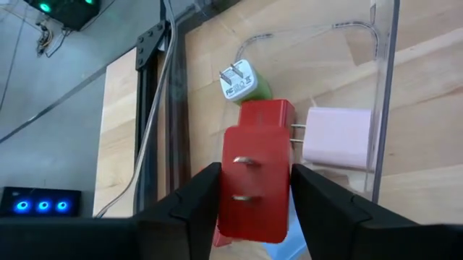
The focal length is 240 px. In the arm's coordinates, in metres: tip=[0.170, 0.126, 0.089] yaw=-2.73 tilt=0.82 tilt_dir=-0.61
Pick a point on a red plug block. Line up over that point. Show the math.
Red plug block: pixel (256, 156)
Where the gripper would land: (255, 173)
Offset right in the image ~ 0.008 m
Offset up in the image ~ 0.004 m
Image right, in the arm's axes = (cos(yaw), sin(yaw)) = (cos(-2.73), sin(-2.73)) = (-0.916, -0.400)
Image up, in the arm's axes = (-sin(yaw), cos(yaw)) = (0.400, -0.916)
Move = offset right * image right + offset up * image up = 0.008 * (-0.916, -0.400) + 0.004 * (0.400, -0.916) = (-0.006, -0.007) m
Goal = tip + move = (0.170, 0.126) + (-0.006, -0.007) = (0.164, 0.119) m
Distance to move = sqrt((-0.006)**2 + (-0.007)**2) = 0.009 m
Lined up before the move (within 0.02 m)? 0.009 < 0.02, so yes
